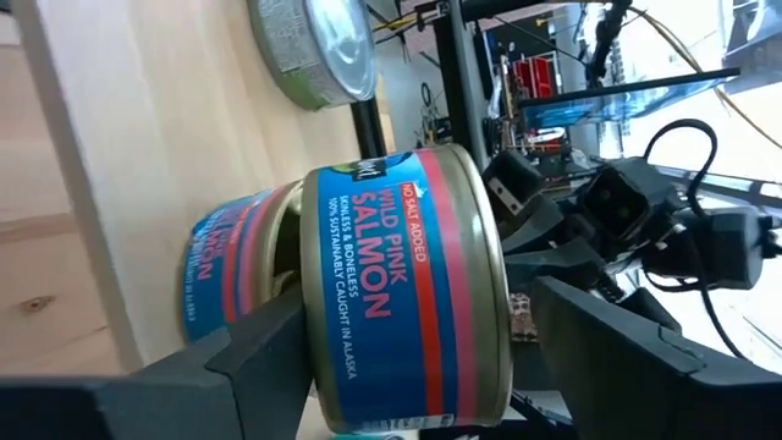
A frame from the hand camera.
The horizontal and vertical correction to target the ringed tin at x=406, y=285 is 0.3 in to the left and 0.5 in up.
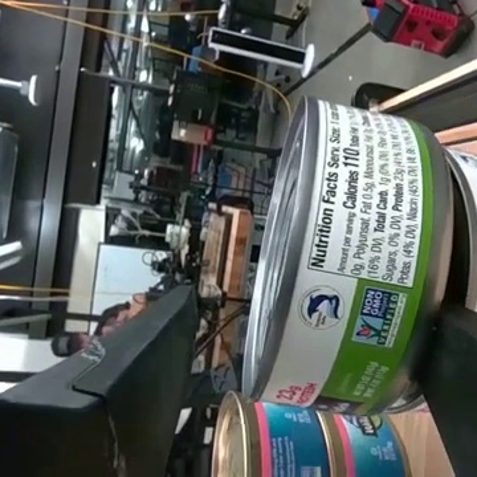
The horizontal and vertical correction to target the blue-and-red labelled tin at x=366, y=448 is 1.6 in to the right and 4.8 in down.
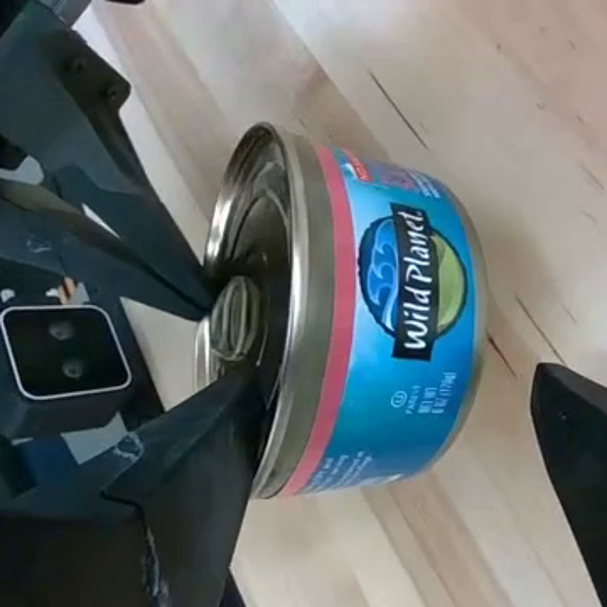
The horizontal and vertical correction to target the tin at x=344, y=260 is 0.5 in to the left and 1.0 in up.
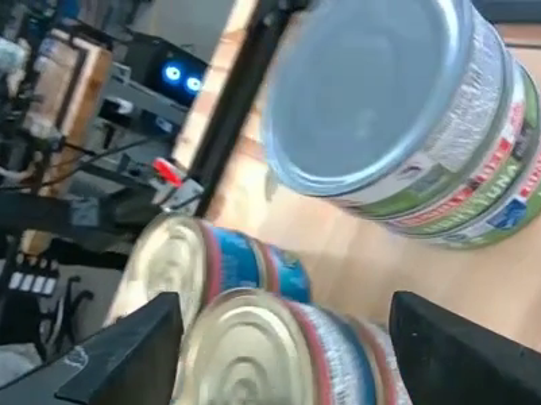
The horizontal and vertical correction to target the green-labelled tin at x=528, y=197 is 4.0 in to the right and 0.4 in up.
